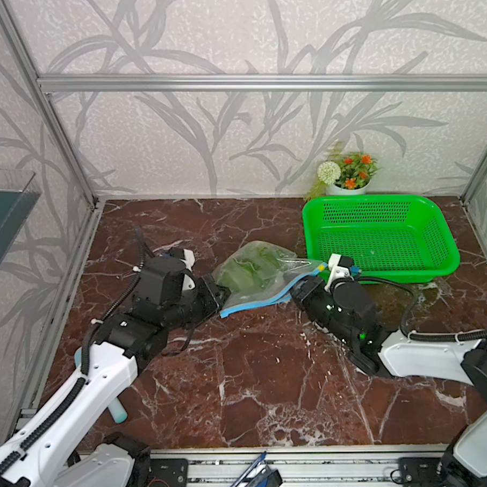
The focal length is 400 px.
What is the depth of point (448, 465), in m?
0.67
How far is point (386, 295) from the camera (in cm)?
100.2
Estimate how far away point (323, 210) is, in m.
1.11
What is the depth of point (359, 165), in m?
1.07
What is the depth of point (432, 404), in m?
0.84
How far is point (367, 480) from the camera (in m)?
0.76
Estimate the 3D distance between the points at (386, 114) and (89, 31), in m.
0.75
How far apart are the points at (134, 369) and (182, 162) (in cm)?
74.9
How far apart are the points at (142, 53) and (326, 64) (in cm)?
43.6
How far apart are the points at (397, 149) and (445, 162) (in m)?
0.16
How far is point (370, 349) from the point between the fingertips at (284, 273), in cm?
25.3
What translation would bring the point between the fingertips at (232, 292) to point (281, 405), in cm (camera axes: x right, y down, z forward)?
10.0, 24.8, 5.3
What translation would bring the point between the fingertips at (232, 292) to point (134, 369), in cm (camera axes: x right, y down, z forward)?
-11.4, 6.7, -25.1
